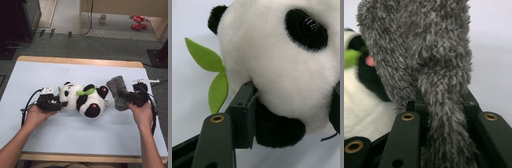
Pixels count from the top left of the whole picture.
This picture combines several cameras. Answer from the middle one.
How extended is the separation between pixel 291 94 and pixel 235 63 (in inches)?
1.78

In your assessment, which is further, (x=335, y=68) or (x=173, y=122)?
(x=173, y=122)

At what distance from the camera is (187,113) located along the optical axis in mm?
151

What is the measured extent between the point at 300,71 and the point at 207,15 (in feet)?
0.60

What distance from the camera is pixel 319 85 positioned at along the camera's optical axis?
0.292 ft

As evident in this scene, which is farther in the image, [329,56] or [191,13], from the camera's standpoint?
[191,13]

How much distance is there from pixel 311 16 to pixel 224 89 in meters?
0.10

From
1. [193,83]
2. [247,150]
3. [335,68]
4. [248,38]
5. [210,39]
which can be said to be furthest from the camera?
[210,39]

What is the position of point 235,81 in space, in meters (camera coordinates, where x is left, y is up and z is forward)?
(0.015, 0.002, 0.119)

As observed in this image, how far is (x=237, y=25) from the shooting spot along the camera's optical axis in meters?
0.12

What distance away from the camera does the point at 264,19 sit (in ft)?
0.35

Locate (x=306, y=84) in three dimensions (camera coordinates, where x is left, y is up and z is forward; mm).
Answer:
(-36, 0, 105)

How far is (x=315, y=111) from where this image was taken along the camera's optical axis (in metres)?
0.10

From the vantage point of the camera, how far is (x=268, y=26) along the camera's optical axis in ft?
0.35

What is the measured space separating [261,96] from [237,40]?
0.05m

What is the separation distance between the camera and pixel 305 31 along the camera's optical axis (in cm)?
10.2

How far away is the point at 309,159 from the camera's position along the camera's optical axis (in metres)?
0.13
